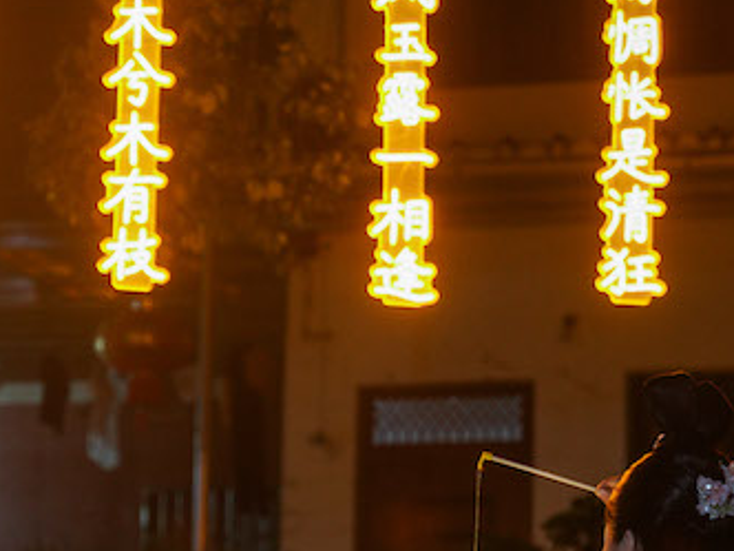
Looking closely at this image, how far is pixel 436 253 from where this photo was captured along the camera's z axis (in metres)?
10.8

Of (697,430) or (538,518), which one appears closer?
(697,430)

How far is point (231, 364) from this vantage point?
1135cm

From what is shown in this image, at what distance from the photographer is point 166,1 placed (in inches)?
370

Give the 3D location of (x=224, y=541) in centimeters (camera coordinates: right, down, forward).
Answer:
(-90, 168, 1139)

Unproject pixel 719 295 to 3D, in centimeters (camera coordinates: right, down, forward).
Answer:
(204, 11, 1038)

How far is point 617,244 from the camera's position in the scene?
298 inches

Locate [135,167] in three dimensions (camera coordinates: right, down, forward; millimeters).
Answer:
(-931, -434, 7400)

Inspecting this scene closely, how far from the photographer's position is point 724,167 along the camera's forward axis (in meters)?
9.34

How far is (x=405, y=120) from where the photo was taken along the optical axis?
7432 mm

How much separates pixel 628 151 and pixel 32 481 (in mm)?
6909

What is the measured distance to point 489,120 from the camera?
10.8 meters

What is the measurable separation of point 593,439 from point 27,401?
15.5 ft

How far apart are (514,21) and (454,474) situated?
109 inches

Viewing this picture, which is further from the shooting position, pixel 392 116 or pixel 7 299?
pixel 7 299

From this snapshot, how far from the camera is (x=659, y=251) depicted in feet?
34.3

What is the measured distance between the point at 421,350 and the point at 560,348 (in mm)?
833

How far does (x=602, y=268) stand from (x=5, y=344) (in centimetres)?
582

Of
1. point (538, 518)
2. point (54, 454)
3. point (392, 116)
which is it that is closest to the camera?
point (392, 116)

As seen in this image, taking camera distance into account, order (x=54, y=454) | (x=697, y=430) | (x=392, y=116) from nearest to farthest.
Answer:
(x=697, y=430) < (x=392, y=116) < (x=54, y=454)

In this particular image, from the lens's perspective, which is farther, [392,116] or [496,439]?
[496,439]

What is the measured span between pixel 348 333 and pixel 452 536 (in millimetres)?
1370

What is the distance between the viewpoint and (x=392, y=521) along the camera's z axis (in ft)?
34.9
